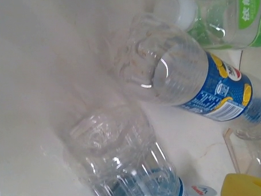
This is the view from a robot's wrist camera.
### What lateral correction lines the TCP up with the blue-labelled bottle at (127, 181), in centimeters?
1.7cm to the right.

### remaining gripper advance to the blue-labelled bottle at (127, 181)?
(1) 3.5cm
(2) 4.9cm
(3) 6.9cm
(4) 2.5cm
3

